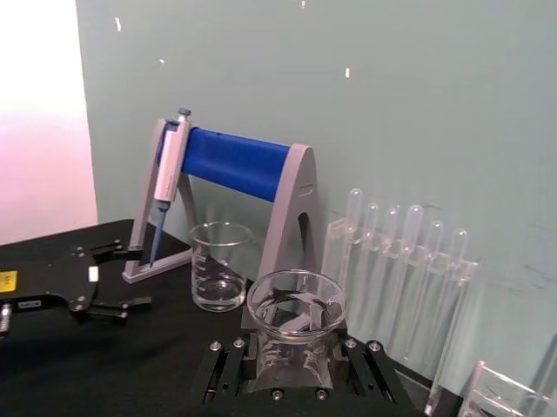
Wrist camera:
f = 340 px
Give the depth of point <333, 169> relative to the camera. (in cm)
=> Roughly 47.0 centimeters.
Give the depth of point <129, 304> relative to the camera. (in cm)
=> Roughly 35.6 centimeters.
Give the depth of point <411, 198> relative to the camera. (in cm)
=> Roughly 40.4 centimeters.
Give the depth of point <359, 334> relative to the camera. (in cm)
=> Roughly 49.1 centimeters.
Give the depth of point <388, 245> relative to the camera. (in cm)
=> Roughly 37.5 centimeters.
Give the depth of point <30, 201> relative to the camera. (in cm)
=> Roughly 94.7 centimeters.
